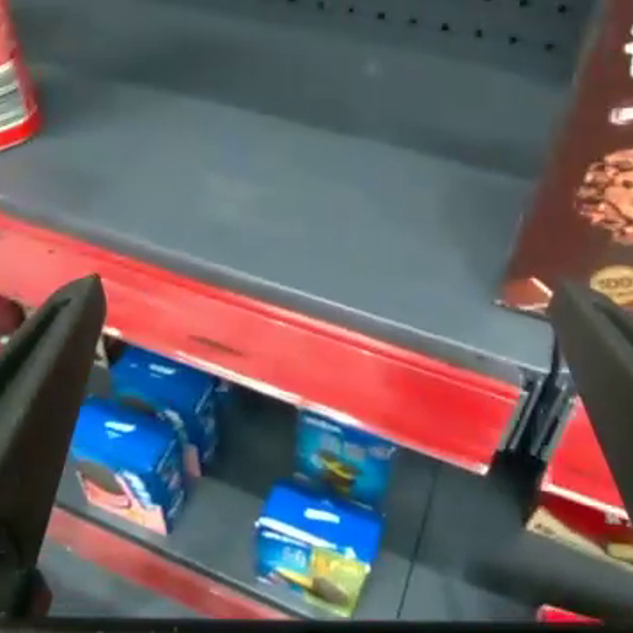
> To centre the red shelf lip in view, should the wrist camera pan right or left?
left
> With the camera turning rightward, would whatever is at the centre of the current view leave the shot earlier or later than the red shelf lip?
later
